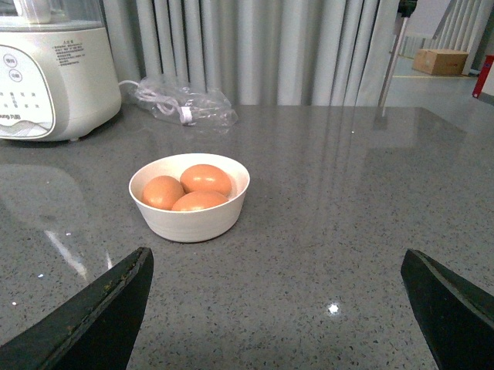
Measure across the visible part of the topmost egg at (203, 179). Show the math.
Real span ≈ 5.6 cm
Edges: (181, 177), (231, 182)
Apparent span = sqrt((231 - 181)^2 + (182 - 177)^2) = 50 px
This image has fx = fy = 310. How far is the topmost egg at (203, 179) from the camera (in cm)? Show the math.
Distance = focal length * real span / apparent span = 310 * 5.6 / 50 = 34.7 cm
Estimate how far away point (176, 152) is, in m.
0.49
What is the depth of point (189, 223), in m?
0.27
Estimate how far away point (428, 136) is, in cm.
55.2
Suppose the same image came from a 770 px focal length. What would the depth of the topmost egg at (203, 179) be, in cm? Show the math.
Distance = focal length * real span / apparent span = 770 * 5.6 / 50 = 86.2 cm
